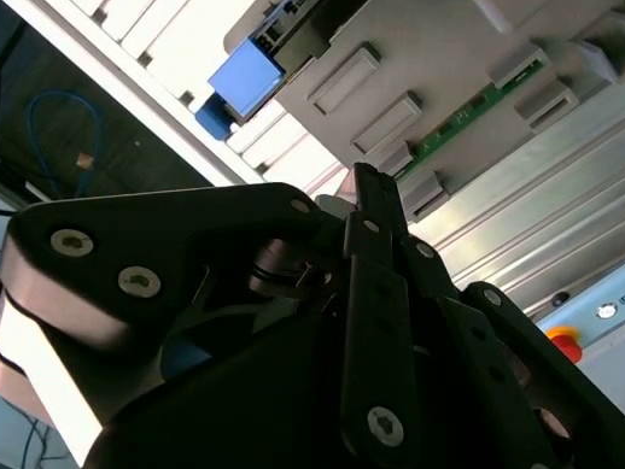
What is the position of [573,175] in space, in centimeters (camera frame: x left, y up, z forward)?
(-21.3, 4.8, 38.0)

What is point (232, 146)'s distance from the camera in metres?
0.387

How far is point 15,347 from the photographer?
0.281ft

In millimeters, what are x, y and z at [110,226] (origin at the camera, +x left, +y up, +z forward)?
(37, 2, 88)

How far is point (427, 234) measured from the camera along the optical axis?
41.8 cm

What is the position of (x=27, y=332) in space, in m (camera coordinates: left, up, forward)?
(0.047, -0.016, 0.080)

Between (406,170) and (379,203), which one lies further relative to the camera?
(406,170)

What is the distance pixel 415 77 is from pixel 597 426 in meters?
0.289

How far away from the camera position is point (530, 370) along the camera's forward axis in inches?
4.24

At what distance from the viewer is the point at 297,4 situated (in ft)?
0.609

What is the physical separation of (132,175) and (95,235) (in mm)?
1360

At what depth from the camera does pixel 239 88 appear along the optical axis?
0.657 feet

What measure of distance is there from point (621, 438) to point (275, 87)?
168 millimetres

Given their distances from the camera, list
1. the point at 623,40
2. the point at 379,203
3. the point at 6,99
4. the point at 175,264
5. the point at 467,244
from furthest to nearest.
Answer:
the point at 6,99 → the point at 467,244 → the point at 623,40 → the point at 379,203 → the point at 175,264

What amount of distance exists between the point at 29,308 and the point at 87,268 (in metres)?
0.011

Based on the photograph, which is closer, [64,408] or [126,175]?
[64,408]

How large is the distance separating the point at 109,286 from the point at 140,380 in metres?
0.016

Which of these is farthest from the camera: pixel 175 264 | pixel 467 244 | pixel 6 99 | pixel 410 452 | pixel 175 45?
pixel 6 99

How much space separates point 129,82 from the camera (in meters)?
0.368

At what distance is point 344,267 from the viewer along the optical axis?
10.6 cm

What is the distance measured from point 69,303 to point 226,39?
0.303m

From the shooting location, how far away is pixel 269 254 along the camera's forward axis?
0.115 metres

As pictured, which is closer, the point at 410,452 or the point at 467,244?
the point at 410,452
